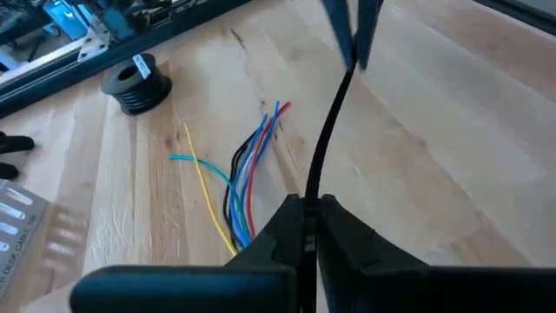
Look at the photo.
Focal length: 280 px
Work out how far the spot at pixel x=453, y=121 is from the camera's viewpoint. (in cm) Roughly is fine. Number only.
20
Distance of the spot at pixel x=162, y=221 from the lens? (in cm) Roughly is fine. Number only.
22
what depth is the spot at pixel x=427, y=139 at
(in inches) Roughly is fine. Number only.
8
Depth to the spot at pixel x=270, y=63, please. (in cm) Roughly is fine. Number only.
30
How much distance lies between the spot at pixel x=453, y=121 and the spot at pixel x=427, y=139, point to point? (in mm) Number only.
25
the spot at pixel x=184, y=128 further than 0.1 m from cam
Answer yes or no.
yes
